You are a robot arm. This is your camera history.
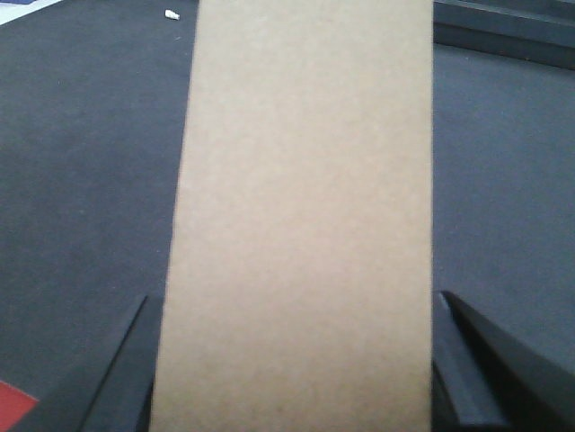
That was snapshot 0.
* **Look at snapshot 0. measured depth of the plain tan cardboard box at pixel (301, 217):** 80 mm.
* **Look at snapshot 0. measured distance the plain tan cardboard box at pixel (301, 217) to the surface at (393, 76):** 33 mm.
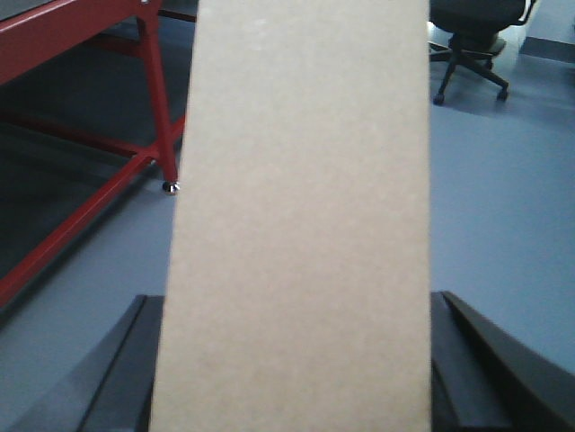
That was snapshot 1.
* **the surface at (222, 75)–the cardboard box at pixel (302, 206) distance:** 30 mm.
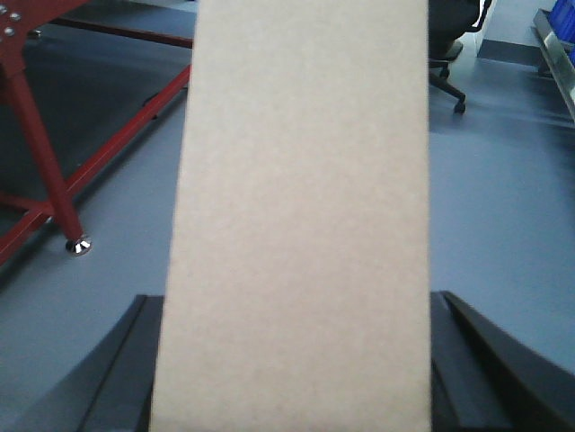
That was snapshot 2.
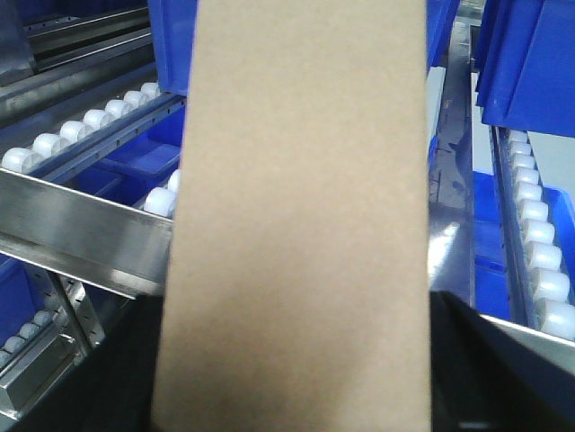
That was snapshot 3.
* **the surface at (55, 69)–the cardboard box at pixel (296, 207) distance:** 572 mm.
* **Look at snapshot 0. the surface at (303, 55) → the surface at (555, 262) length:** 506 mm.
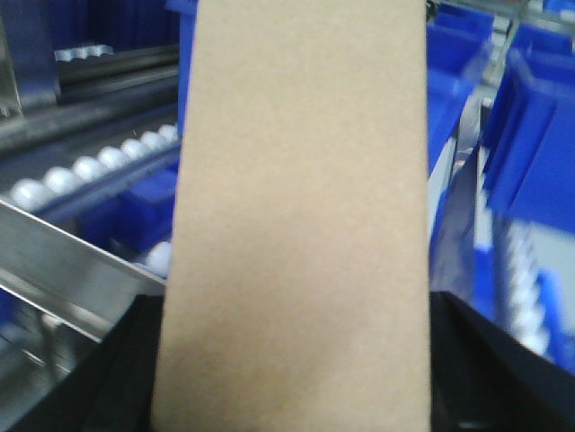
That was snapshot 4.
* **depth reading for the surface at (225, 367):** 84 mm.
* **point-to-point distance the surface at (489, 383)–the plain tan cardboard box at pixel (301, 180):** 51 mm.
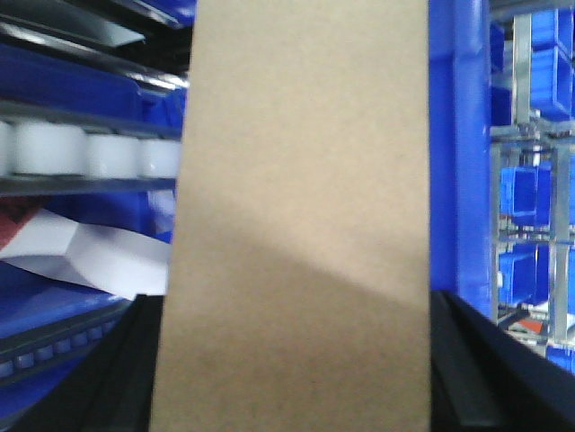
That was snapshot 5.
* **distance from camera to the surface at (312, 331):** 85 mm.
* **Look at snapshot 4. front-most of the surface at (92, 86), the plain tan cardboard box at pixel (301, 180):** The plain tan cardboard box at pixel (301, 180).
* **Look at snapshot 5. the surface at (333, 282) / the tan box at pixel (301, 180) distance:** 21 mm.
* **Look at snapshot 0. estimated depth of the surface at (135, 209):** 536 mm.
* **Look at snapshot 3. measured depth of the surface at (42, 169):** 434 mm.
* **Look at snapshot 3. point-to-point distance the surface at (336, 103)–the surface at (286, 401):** 58 mm.
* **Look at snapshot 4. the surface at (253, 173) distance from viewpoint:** 90 mm.
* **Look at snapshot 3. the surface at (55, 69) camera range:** 553 mm.
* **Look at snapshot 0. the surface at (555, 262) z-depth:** 492 mm.
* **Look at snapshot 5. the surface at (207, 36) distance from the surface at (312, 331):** 66 mm.
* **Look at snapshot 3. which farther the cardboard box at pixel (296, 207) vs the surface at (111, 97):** The surface at (111, 97).
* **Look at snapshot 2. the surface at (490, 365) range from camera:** 81 mm.
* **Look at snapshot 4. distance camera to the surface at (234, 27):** 104 mm.
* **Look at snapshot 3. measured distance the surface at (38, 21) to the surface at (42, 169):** 444 mm.
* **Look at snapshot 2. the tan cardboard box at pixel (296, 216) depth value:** 81 mm.
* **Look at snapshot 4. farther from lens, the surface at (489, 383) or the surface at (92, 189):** The surface at (92, 189).
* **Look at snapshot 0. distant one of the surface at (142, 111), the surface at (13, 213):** The surface at (142, 111).
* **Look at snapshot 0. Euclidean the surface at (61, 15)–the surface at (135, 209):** 727 mm.
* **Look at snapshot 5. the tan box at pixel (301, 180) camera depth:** 89 mm.
